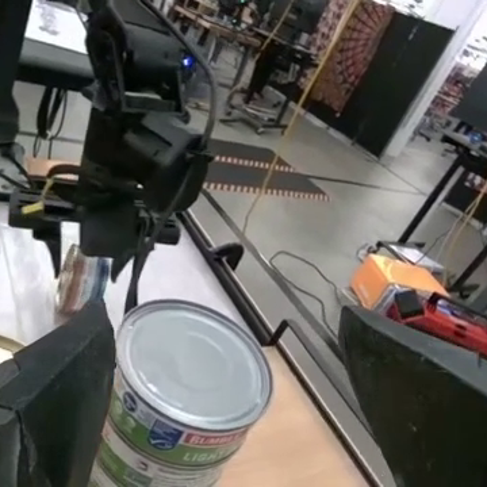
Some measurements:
range to the stacks near [180, 379] from gripper tips = 112 millimeters
